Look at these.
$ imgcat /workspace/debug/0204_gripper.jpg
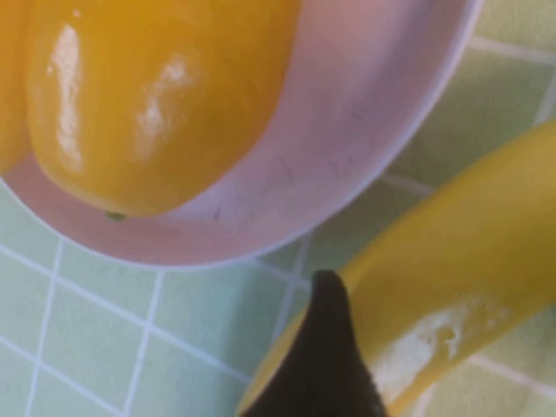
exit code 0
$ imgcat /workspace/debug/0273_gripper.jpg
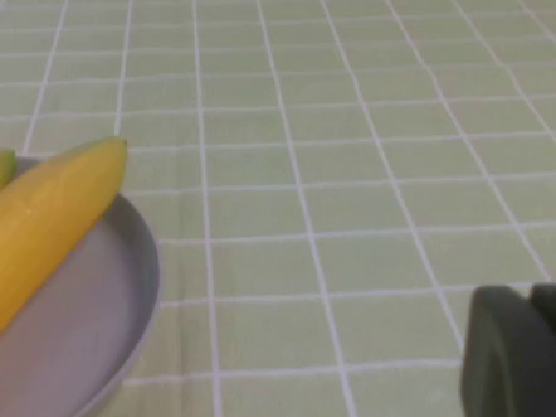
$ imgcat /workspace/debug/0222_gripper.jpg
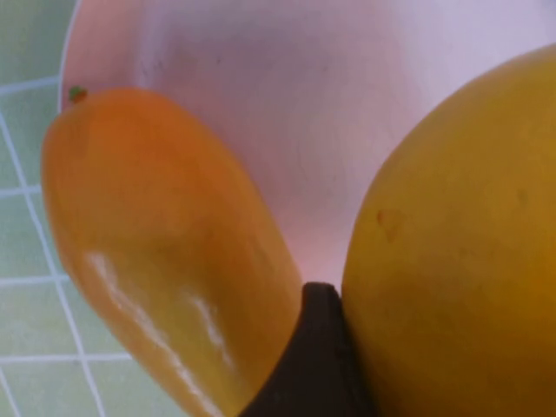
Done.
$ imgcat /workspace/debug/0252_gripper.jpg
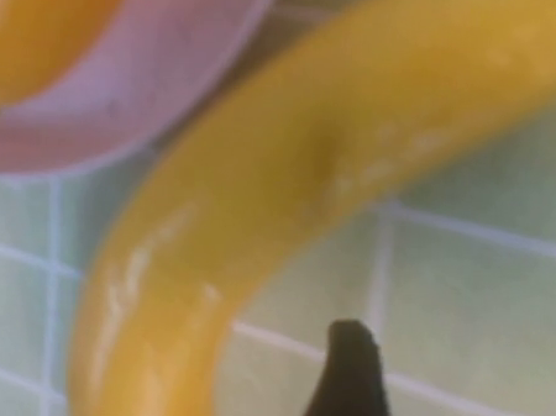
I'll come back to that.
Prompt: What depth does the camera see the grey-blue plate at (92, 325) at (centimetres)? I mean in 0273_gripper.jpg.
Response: 31.1cm

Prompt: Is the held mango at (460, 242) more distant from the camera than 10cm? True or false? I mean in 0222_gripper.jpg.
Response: false

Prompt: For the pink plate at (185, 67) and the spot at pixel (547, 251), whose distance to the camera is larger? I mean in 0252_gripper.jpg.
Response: the pink plate at (185, 67)

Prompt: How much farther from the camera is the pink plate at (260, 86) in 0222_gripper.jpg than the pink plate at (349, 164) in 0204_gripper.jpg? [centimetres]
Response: 2.3cm

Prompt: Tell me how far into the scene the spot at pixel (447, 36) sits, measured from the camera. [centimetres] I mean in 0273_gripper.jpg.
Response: 53.3cm

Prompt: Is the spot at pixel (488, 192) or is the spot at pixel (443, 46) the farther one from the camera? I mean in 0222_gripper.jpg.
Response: the spot at pixel (443, 46)

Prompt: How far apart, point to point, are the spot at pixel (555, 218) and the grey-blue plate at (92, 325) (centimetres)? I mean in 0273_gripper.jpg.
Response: 22.3cm

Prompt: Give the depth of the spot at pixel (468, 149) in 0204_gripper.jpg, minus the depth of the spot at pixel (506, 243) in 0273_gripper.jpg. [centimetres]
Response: -21.7cm

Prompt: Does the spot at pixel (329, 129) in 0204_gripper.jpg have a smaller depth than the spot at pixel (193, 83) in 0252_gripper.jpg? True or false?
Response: true

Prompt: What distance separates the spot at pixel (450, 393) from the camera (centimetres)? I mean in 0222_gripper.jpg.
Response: 7.4cm

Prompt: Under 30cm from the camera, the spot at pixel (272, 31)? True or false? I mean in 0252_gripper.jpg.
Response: true

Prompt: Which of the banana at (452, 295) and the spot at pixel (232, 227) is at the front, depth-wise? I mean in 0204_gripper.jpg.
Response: the banana at (452, 295)

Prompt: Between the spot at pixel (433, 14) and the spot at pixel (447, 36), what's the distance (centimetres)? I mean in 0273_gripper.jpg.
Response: 3.6cm

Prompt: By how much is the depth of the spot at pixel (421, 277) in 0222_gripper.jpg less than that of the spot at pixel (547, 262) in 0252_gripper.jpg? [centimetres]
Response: 9.0cm

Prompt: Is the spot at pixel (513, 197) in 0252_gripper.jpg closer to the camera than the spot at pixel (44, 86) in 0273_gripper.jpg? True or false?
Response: true

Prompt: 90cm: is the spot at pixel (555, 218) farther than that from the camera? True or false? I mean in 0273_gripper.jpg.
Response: false

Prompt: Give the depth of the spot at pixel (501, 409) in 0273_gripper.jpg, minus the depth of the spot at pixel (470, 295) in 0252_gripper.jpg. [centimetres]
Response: -7.3cm

